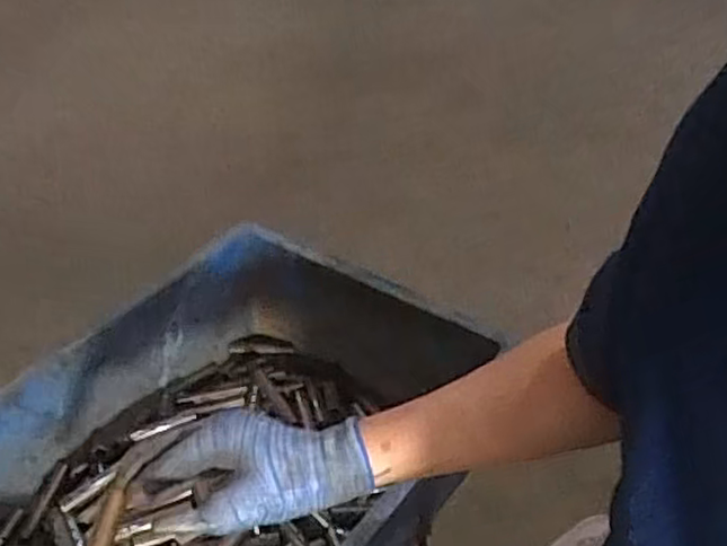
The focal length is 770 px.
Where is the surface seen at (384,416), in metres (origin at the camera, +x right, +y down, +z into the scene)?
(0.013, 0.092, 0.478)

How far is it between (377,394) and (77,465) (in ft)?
1.126

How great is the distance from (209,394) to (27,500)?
0.208 meters

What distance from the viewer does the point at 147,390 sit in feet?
2.676

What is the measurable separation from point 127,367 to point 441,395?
17.18 inches

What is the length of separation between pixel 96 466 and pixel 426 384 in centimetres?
35.8

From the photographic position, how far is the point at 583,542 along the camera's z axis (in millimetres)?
406

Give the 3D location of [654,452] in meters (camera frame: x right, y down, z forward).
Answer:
(0.089, 0.055, 0.230)

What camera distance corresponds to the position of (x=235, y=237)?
0.863 metres

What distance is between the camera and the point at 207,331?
2.908ft

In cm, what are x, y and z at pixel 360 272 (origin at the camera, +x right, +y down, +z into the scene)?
(-0.4, 0.1, 81.5)

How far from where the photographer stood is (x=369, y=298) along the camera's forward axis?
0.828m

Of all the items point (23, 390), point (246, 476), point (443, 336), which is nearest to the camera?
point (246, 476)

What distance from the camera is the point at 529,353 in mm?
459

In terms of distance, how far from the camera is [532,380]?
45.2 centimetres

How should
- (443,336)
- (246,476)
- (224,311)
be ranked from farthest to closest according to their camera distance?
1. (224,311)
2. (443,336)
3. (246,476)

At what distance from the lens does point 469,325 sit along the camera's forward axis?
0.761 m

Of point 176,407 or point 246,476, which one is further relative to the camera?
point 176,407

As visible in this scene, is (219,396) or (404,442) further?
(219,396)

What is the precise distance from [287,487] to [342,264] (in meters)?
0.392

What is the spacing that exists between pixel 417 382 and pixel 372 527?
1.032ft

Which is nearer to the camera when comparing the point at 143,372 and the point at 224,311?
the point at 143,372

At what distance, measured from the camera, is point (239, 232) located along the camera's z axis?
86.5 cm
